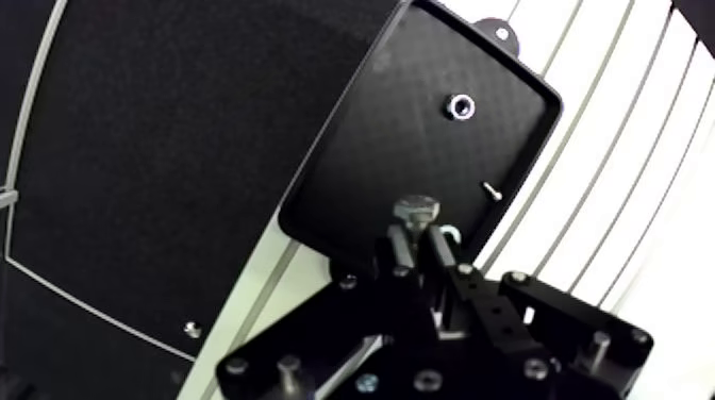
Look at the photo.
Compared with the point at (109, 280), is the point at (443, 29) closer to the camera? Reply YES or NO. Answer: YES
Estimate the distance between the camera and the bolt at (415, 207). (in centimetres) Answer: 16.7 cm
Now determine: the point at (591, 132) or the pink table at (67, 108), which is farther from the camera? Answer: no pink table visible
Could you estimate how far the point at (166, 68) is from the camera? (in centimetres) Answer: 116.8 cm
